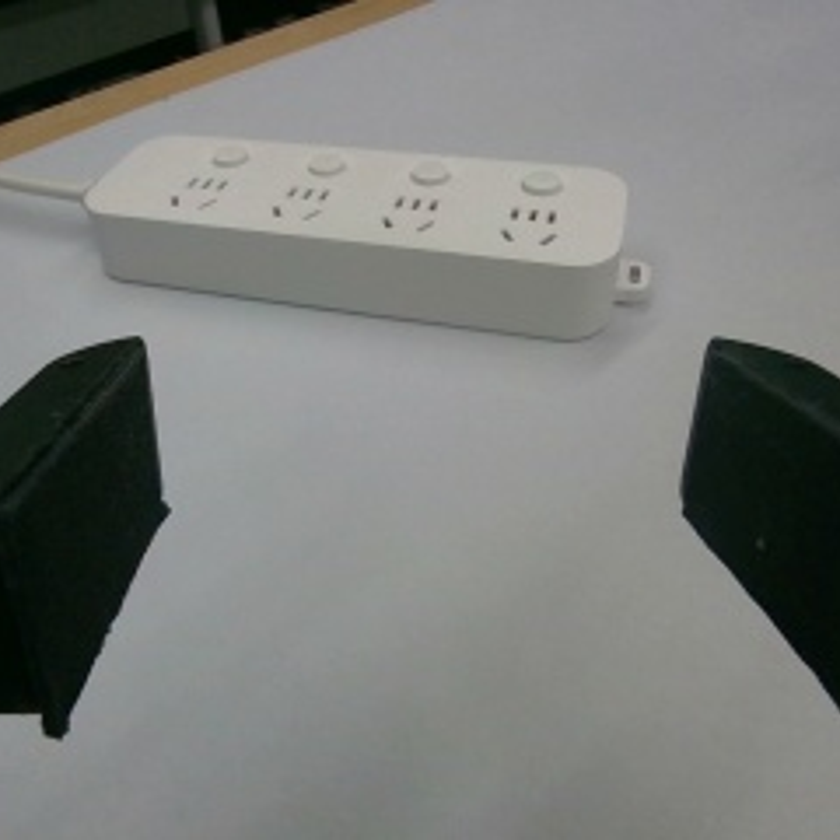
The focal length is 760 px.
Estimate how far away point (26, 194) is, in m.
0.367
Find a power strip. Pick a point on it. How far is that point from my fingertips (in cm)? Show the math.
Where the fingertips would meet: at (404, 387), depth: about 10.8 cm
Power strip: at (418, 236), depth: about 26.4 cm
Forward = object depth - fingertip depth = 26.4 - 10.8 = 15.6 cm
Right of the fingertips: about 1.2 cm
Down from the fingertips: about -5.9 cm
Distance = sqrt(forward^2 + right^2 + down^2) = sqrt(15.6^2 + 1.2^2 + (-5.9)^2) = 16.7 cm
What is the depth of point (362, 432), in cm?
24.2
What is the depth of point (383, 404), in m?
0.251
